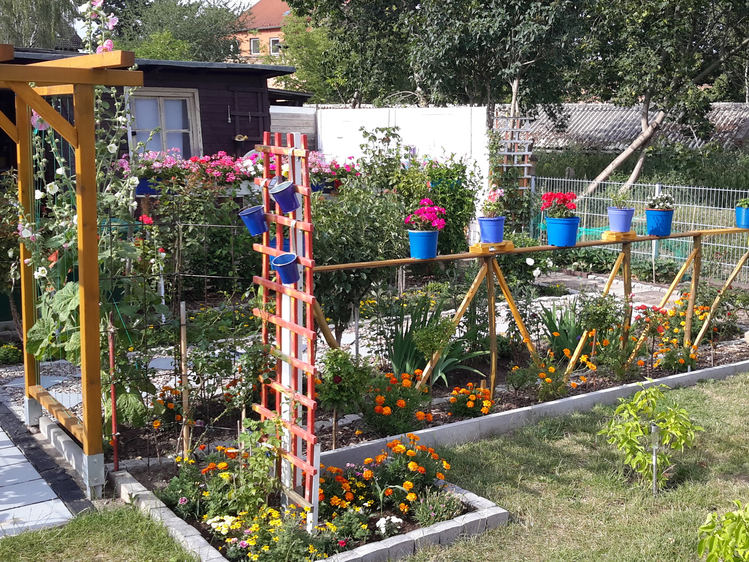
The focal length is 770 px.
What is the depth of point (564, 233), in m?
5.637
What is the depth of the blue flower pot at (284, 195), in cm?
334.8
